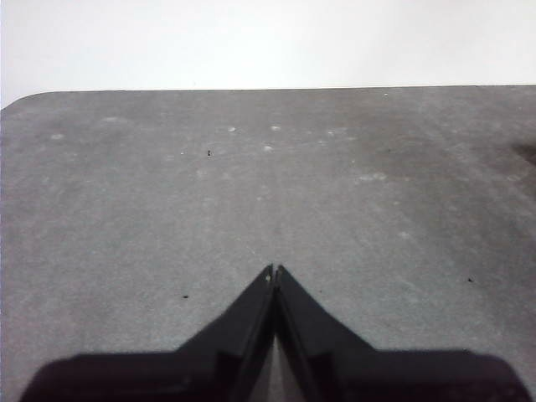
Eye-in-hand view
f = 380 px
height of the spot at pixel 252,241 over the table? 0.0 cm
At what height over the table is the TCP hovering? 11.6 cm
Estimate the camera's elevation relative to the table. 21.0 cm
